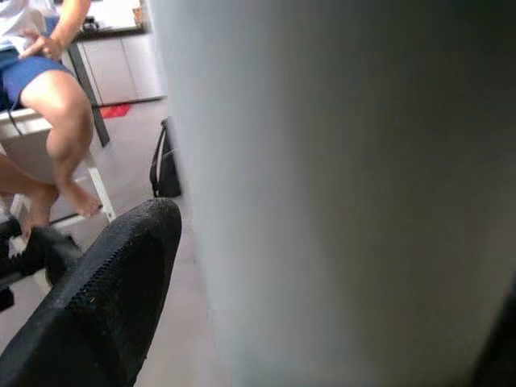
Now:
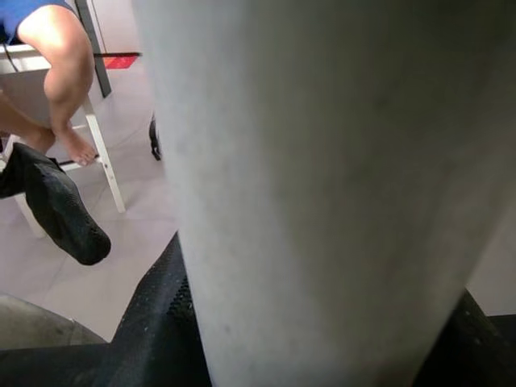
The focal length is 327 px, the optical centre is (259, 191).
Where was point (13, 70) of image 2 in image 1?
[17, 134]
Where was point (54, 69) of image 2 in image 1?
[55, 129]
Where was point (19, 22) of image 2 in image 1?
[22, 89]
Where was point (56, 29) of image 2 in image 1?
[57, 92]
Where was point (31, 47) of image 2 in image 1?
[33, 111]
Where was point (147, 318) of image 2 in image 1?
on the gripper
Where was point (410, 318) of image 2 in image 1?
out of view
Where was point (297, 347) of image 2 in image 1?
out of view
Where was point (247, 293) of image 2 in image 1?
out of view
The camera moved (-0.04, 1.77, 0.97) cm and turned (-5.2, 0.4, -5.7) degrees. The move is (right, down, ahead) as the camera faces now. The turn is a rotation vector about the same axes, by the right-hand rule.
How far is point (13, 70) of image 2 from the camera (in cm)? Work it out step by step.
Match in image 1: (17, 134)
Lens distortion: small
Without the rotation = (17, 134) rotated by (5.2, -0.4, 5.7) degrees = (16, 78)
Parallax in y = 78 - 70 = 8 px, too small to triangulate
Depth by eye ≈ 93.3 cm
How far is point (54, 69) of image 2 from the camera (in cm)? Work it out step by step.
Match in image 1: (55, 129)
Lens distortion: small
Without the rotation = (55, 129) rotated by (5.2, -0.4, 5.7) degrees = (56, 76)
Parallax in y = 76 - 69 = 7 px, too small to triangulate
Depth by eye ≈ 92.1 cm
